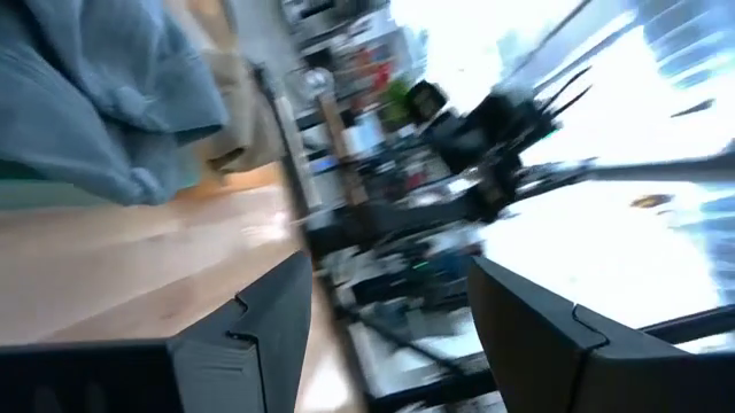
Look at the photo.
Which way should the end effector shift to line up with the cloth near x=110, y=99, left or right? left
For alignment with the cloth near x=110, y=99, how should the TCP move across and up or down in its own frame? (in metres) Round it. 0.15 m left, 0.04 m up
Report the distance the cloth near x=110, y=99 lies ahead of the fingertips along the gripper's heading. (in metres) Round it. approximately 0.11 m
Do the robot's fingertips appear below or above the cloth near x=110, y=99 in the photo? below
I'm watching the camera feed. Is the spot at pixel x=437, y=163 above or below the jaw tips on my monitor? above
